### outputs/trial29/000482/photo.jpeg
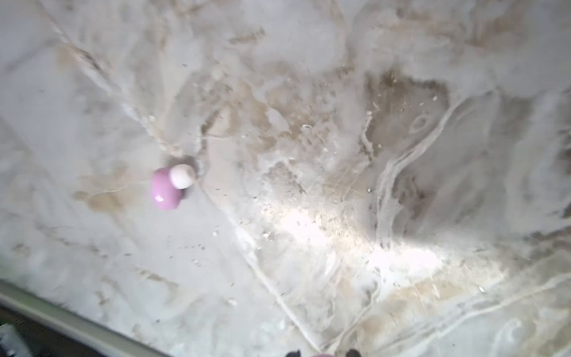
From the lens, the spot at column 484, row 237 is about 12 centimetres away.
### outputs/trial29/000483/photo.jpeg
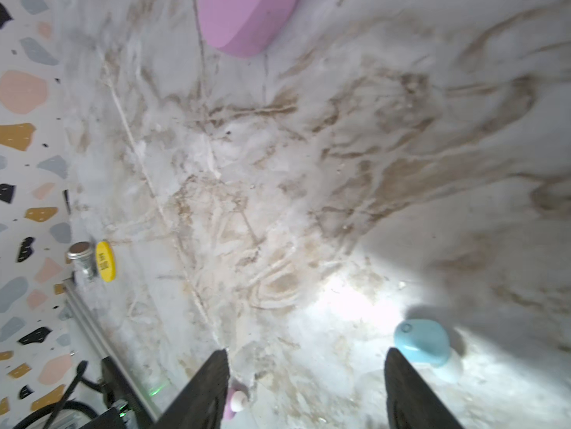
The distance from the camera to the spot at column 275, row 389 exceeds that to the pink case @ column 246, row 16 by 6 centimetres.
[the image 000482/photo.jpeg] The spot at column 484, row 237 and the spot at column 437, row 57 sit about 7 centimetres from each other.
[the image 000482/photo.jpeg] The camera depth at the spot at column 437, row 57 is 11 centimetres.
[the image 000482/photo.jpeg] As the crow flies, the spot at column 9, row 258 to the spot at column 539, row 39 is 37 centimetres.
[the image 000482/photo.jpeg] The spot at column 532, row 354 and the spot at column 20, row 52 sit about 32 centimetres from each other.
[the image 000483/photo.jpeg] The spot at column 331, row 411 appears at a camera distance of 15 centimetres.
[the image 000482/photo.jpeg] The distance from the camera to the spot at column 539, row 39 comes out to 10 centimetres.
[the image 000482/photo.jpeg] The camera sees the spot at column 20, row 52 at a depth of 20 centimetres.
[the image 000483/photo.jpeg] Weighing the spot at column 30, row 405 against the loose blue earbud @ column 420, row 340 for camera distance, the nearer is the loose blue earbud @ column 420, row 340.
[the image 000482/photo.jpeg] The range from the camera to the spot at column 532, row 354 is 12 centimetres.
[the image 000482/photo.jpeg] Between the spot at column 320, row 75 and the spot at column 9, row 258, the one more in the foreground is the spot at column 320, row 75.
